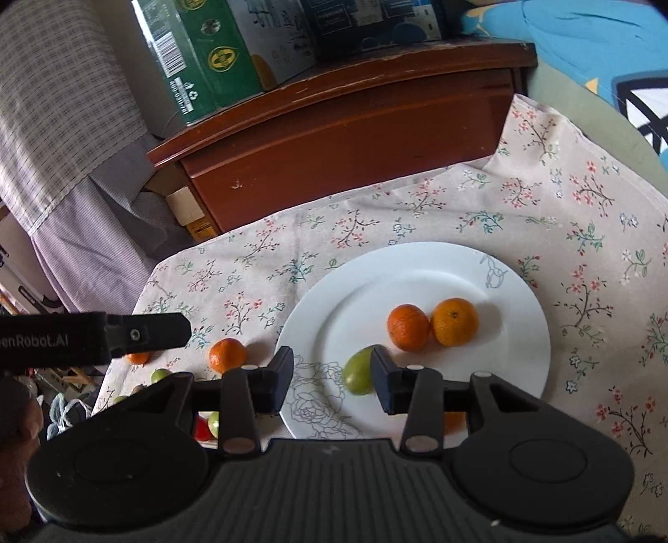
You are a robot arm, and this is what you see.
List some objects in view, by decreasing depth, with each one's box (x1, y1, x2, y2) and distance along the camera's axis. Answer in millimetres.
dark blue box: [301, 0, 446, 58]; 420 mm
brown wooden cabinet: [149, 39, 536, 231]; 317 mm
orange fruit: [126, 352, 150, 365]; 296 mm
white plate: [277, 242, 550, 442]; 260 mm
green fruit: [151, 368, 172, 384]; 255 mm
green cardboard box: [132, 0, 315, 125]; 253 mm
orange fruit: [209, 338, 247, 374]; 246 mm
orange fruit: [387, 304, 430, 352]; 201 mm
orange fruit: [431, 298, 479, 347]; 192 mm
green fruit: [342, 345, 377, 395]; 191 mm

